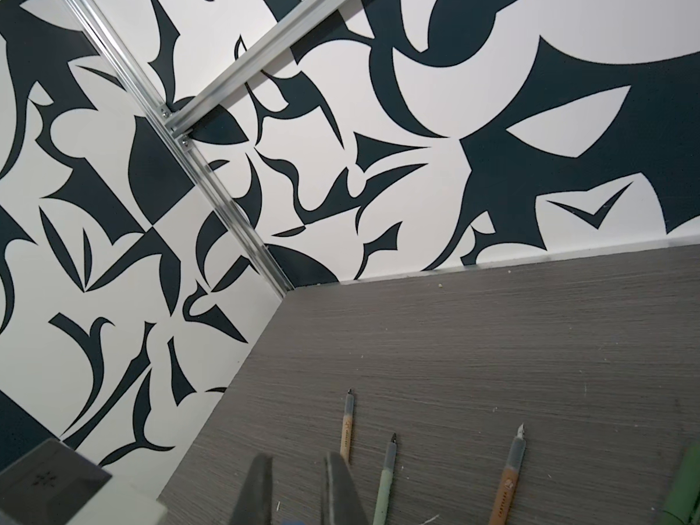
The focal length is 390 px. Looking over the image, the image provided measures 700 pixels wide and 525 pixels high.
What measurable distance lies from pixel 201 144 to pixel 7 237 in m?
0.357

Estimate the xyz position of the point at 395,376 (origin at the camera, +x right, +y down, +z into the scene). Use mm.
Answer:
(55, 140, 533)

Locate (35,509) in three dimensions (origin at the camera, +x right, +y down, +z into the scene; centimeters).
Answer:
(-8.4, 6.2, 9.5)

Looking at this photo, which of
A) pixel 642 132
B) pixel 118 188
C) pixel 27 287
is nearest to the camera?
pixel 642 132

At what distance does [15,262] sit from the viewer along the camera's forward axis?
0.517 m

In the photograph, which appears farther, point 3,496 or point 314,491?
point 314,491

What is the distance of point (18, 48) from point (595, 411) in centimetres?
88.1

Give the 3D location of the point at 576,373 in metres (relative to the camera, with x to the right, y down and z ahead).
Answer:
(0.218, 0.102, 0.425)

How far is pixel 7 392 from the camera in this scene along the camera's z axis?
0.498 m

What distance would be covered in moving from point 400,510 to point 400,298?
0.303 meters

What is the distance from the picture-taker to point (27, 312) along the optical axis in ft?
1.716

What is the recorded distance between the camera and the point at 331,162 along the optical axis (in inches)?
25.40

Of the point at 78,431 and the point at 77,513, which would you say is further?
the point at 78,431

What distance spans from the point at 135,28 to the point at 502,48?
579mm

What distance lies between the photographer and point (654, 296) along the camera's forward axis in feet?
1.473

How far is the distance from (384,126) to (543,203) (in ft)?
0.760

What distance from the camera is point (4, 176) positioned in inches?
20.27

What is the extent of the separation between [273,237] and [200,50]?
1.187ft

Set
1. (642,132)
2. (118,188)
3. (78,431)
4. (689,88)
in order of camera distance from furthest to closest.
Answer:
(118,188)
(78,431)
(642,132)
(689,88)

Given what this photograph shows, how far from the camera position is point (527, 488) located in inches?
14.57

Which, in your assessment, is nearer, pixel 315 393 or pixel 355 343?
pixel 315 393

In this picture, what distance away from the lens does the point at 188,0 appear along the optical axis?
54.6 cm

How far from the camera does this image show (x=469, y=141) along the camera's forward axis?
539 mm
